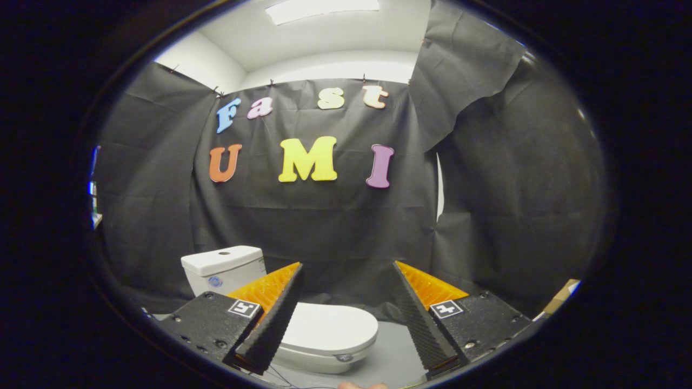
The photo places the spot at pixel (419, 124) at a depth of one hundred two centimetres.
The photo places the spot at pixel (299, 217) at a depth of one hundred eight centimetres.
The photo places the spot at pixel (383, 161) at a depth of one hundred seven centimetres.
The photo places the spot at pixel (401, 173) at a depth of one hundred six centimetres.
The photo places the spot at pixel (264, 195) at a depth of one hundred six centimetres.
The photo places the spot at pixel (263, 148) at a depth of one hundred seven centimetres.
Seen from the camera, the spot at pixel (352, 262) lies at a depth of one hundred seven centimetres.
